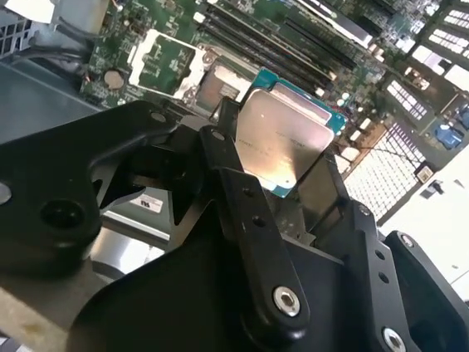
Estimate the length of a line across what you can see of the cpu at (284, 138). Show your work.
Physical span ≈ 3.9 cm
Endpoints: (240, 111), (315, 158)
Span in the image = √((315 − 240)² + (158 − 111)²) = 89 px
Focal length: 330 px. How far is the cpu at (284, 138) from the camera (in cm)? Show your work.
Depth = focal length × physical span ÷ span in the image = 330 × 3.9 ÷ 89 = 14.5 cm
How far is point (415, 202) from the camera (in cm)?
26.2
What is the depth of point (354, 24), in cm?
26.7
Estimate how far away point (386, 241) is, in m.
0.113
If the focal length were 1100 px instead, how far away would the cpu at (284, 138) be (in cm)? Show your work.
Depth = focal length × physical span ÷ span in the image = 1100 × 3.9 ÷ 89 = 48.2 cm
